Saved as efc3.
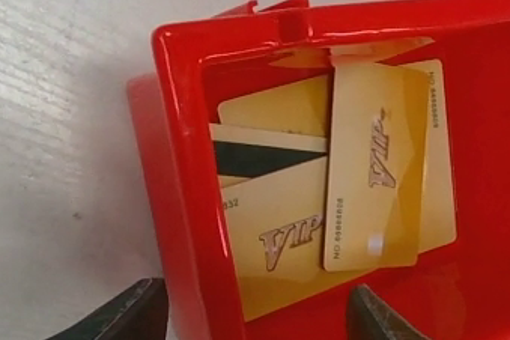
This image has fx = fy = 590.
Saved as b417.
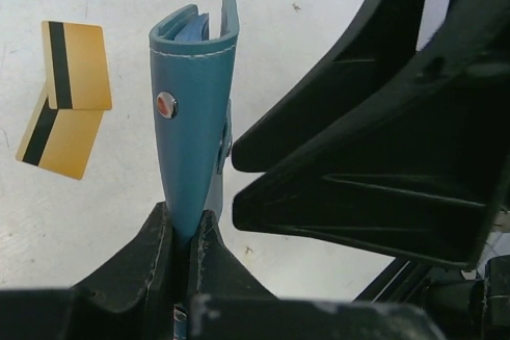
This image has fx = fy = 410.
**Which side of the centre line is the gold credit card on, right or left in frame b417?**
left

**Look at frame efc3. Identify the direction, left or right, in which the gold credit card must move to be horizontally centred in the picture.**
left

